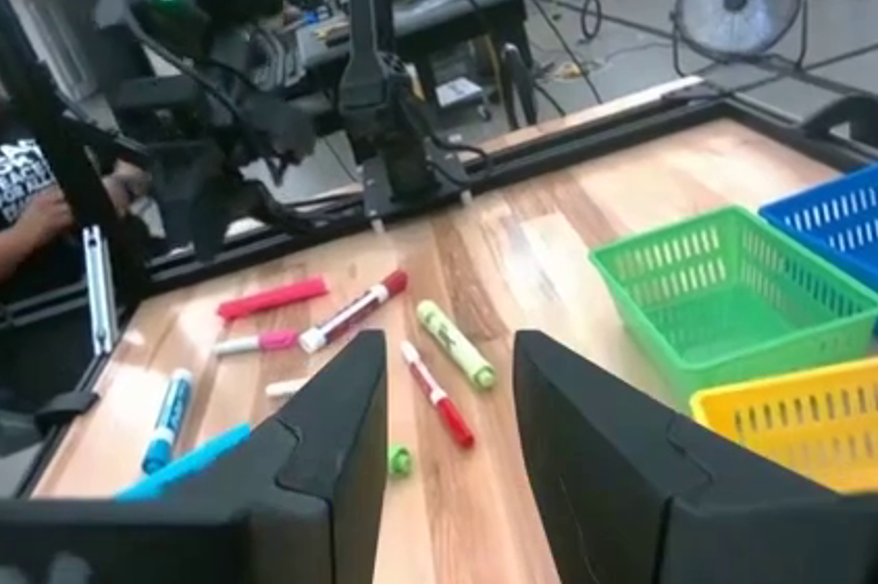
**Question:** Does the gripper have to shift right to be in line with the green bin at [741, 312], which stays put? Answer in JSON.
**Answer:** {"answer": true}

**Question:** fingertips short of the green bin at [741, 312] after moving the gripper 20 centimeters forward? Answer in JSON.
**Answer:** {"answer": true}

